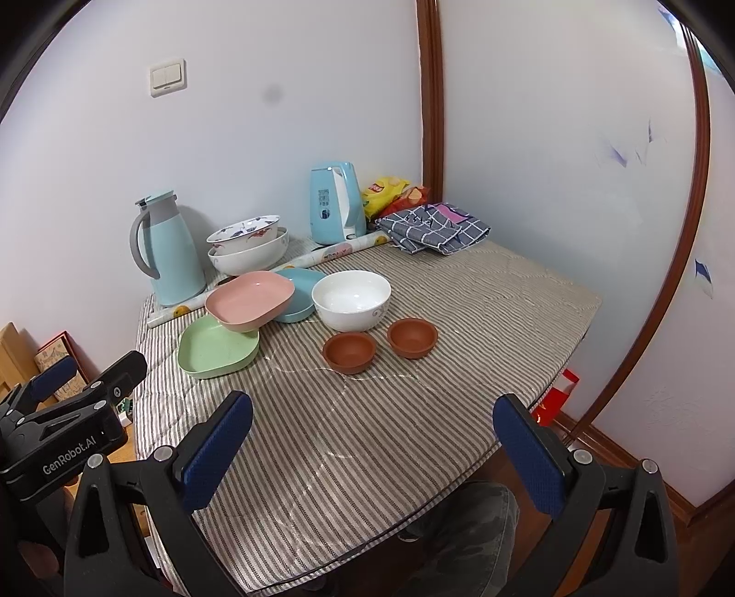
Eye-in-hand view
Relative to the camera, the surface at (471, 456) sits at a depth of 27.0 centimeters.
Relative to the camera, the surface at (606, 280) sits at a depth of 57.1 centimeters.
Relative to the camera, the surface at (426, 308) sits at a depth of 48.6 centimeters.
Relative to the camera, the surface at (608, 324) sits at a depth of 60.1 centimeters.
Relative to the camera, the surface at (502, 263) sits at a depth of 62.1 centimeters.
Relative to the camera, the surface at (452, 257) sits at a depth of 64.1 centimeters.
